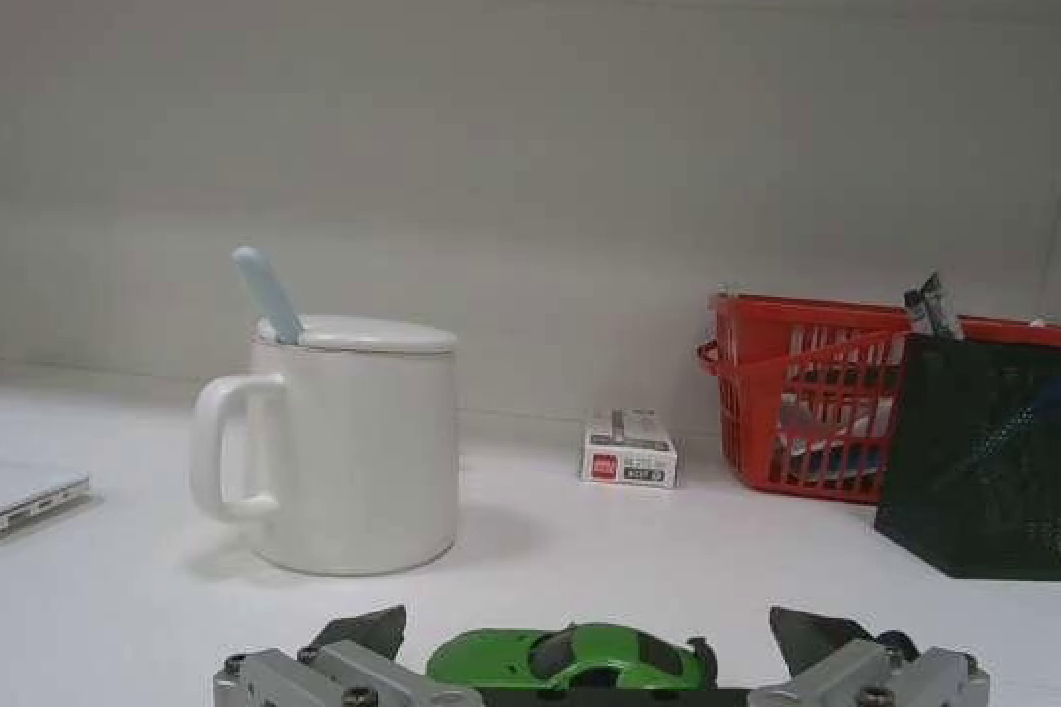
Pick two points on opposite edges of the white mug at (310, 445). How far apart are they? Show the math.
Real size ≈ 10.3 cm
Endpoints: (191, 445), (455, 445)
Size in the image = 455 − 191 = 264 px
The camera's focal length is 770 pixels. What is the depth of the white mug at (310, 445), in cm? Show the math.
Distance from the camera = focal length × real size ÷ size in the image = 770 × 10.3 ÷ 264 = 30.0 cm
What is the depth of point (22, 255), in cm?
68.7
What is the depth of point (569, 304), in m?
0.63
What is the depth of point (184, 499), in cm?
38.0
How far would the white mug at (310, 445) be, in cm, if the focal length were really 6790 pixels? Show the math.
Distance from the camera = focal length × real size ÷ size in the image = 6790 × 10.3 ÷ 264 = 264.9 cm
